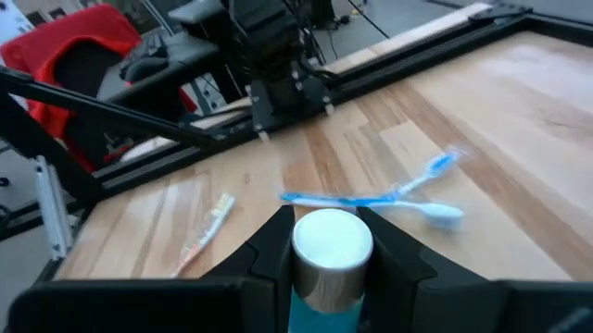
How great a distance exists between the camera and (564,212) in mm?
222

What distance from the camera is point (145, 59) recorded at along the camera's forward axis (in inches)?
31.66

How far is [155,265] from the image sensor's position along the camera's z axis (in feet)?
1.101

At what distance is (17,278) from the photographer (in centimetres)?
41.0

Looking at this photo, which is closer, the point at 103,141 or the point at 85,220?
the point at 85,220

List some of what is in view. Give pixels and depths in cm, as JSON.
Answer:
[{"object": "white-capped teal tube", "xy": [331, 259], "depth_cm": 7.7}]

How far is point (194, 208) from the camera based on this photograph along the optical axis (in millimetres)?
392

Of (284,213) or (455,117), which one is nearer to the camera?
(284,213)

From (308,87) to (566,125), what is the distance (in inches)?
12.44

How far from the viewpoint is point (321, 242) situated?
8.1 cm

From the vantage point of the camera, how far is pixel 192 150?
48.6 centimetres

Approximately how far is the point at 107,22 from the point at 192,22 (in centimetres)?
73.3

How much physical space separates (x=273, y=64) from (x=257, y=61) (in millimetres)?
24

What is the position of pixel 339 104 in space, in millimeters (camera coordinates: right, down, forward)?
(66, -98, 462)

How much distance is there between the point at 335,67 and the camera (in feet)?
1.903

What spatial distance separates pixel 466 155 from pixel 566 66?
0.609 ft

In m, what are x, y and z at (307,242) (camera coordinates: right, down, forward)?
(0.003, 0.020, 0.081)
